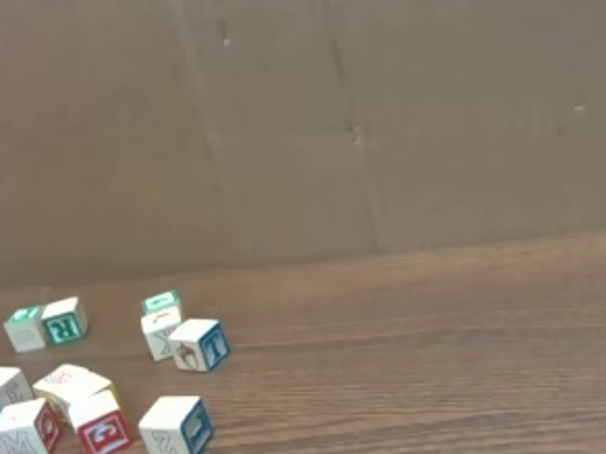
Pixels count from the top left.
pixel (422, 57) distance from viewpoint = 22.6 inches
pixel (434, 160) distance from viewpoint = 23.8 inches
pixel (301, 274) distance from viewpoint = 25.7 inches
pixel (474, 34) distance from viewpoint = 21.8 inches
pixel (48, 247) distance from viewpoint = 31.3 inches
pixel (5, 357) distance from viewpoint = 25.2 inches
